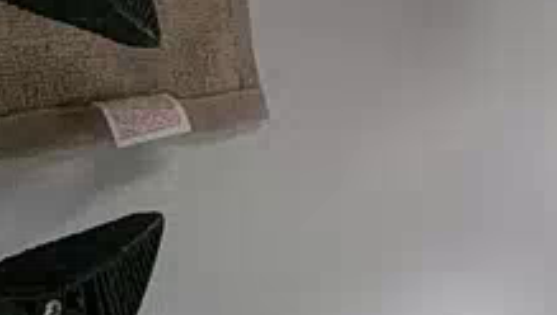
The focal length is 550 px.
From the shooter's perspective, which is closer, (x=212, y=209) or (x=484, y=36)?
(x=212, y=209)

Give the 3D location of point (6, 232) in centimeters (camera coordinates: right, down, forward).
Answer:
(-8.7, 2.4, 19.5)

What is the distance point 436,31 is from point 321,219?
0.132 metres

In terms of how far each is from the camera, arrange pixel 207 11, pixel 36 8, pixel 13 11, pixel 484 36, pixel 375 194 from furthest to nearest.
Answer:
1. pixel 484 36
2. pixel 375 194
3. pixel 207 11
4. pixel 13 11
5. pixel 36 8

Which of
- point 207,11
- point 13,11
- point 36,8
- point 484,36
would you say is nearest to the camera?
point 36,8

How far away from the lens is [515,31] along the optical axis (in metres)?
0.340

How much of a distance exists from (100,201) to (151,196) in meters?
0.018

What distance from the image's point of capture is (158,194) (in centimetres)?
22.3

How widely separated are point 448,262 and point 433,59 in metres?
0.113

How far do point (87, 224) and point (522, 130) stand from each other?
0.848 feet

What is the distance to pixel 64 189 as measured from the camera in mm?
206

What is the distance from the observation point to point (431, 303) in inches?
11.17

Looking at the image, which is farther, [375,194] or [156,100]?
[375,194]

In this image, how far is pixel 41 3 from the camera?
16.1 cm

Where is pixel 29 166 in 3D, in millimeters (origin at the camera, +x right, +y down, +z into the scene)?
(-83, 3, 201)

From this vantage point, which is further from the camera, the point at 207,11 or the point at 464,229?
the point at 464,229

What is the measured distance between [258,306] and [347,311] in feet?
0.150

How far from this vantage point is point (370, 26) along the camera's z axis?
0.282 meters

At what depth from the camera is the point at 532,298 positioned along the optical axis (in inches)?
12.62

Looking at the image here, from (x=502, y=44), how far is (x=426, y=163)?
10.6 cm

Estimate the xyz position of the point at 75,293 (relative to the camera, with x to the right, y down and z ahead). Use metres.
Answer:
(-0.046, 0.031, 0.138)

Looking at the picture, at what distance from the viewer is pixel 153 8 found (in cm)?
18.2

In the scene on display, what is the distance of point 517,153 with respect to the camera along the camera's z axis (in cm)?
32.9
